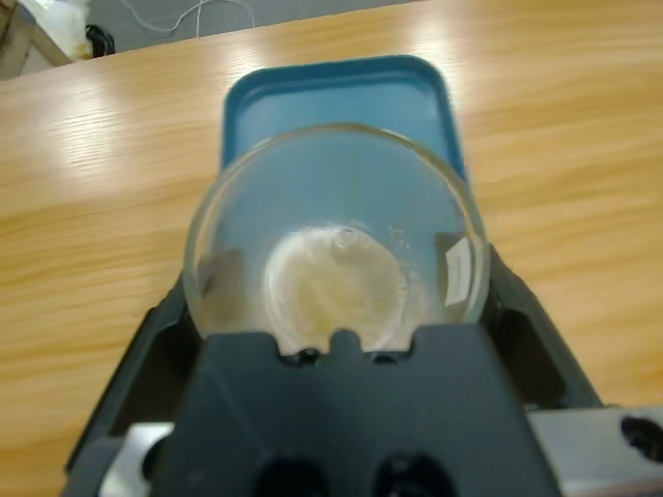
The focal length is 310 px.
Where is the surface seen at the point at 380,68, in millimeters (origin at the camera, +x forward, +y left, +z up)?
(246, -34, 160)

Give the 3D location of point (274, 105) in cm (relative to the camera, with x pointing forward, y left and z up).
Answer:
(24.8, 5.2, 13.2)

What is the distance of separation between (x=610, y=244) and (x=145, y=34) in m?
1.633

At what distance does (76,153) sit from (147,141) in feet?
0.203

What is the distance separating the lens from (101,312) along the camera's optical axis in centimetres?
20.6

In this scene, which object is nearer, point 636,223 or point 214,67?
point 636,223

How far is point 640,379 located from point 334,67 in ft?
0.965

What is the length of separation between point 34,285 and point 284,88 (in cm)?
23.8

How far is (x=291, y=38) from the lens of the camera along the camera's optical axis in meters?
0.269

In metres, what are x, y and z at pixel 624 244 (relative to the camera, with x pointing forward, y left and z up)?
(0.195, -0.184, 0.015)

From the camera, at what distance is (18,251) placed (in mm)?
225

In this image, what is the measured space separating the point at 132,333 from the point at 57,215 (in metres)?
0.119

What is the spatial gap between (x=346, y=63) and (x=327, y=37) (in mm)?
47

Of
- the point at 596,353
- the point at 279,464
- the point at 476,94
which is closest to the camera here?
the point at 279,464

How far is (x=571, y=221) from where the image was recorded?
0.202 meters

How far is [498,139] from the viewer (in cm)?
22.5

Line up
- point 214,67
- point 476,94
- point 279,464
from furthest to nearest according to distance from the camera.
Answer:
1. point 214,67
2. point 476,94
3. point 279,464

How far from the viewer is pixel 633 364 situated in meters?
0.174

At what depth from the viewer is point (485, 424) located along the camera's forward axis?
0.043 meters

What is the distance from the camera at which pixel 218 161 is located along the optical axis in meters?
0.236

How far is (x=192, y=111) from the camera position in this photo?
253 mm

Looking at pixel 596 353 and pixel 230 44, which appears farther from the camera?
pixel 230 44

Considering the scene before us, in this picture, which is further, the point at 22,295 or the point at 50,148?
the point at 50,148
